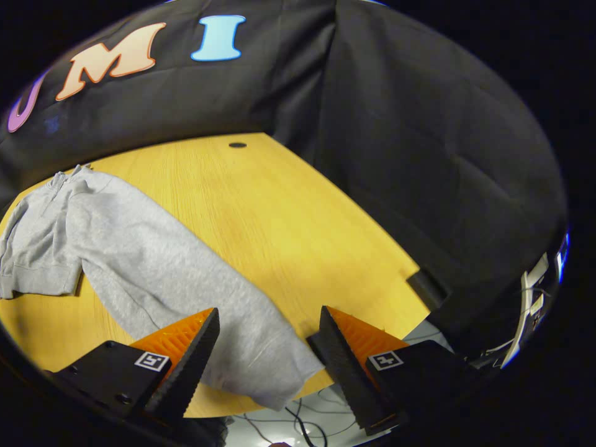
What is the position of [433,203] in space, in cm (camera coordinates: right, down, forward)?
(45.5, -7.6, 55.3)

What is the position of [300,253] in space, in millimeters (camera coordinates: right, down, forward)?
(4, 46, 266)

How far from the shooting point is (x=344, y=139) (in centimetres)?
72.7

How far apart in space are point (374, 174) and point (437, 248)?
383mm

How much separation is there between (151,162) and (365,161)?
0.719m

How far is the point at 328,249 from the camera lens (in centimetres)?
28.0

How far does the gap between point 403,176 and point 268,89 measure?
1.952 ft

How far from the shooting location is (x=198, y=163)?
431 mm

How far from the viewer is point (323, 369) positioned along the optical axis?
143 millimetres

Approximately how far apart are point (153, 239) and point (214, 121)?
1.824 feet

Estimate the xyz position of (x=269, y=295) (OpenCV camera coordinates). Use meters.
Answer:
(-0.030, 0.091, 0.206)

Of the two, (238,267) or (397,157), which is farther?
(397,157)

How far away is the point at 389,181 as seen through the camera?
65.7 cm

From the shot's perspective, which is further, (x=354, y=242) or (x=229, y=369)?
(x=354, y=242)

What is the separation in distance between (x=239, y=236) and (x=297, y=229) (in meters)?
0.088

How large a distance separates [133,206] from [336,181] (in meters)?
0.753

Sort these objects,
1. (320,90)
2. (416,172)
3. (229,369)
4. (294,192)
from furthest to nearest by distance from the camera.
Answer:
1. (320,90)
2. (416,172)
3. (294,192)
4. (229,369)

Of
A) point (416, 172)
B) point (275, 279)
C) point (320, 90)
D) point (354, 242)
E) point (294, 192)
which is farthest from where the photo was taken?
point (320, 90)

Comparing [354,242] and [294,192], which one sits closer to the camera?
[354,242]

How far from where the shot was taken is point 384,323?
19.8 cm

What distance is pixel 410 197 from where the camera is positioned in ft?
2.006

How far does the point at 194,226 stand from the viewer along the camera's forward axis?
26.7 centimetres

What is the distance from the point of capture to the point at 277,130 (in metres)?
0.714
